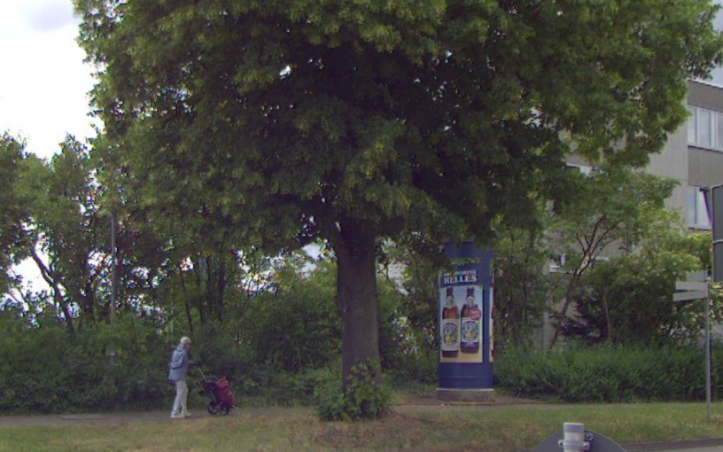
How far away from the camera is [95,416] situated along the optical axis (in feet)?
45.3

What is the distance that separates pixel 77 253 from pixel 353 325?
869cm

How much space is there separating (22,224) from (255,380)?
6493 mm

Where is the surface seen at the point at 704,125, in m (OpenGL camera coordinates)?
(14.16, 3.93, -40.47)

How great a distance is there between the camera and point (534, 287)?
2992 centimetres

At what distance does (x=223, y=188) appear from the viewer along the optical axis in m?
12.6

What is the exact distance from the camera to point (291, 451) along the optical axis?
1150 cm

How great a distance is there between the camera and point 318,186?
46.9 feet

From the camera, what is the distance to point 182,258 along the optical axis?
21484mm

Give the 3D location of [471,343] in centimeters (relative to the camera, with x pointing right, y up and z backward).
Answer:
(272, -286, -2256)

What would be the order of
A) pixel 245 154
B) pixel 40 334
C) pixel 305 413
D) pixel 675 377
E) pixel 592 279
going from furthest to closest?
1. pixel 592 279
2. pixel 675 377
3. pixel 40 334
4. pixel 305 413
5. pixel 245 154

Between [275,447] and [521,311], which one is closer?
[275,447]

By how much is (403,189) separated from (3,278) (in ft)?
35.2

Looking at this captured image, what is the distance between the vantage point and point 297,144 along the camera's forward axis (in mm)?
13743

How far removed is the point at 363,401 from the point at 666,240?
13296 mm

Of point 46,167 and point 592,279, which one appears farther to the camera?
point 592,279

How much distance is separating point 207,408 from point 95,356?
13.5 feet

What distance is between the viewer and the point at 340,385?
15.0 meters

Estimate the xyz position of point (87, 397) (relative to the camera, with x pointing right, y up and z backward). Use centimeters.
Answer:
(-542, -325, -1659)

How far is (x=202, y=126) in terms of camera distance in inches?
509

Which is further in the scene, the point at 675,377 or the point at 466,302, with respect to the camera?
the point at 675,377

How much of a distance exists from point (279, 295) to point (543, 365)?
7262 mm

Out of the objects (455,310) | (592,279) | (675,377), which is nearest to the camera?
(455,310)
